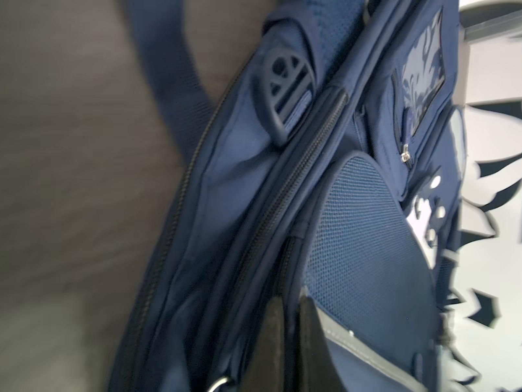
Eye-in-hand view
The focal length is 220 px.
What's the camera's distance to the spot at pixel (303, 207) in centimetres? A rough figure will do.
Answer: Around 10 cm.
whether the spot at pixel (81, 315) is farther from the viewer than the spot at pixel (512, 170)
Answer: Nope
Give me the depth of the spot at pixel (112, 236). Give it in centimetres. A rough figure will do.
Answer: Around 11 cm.
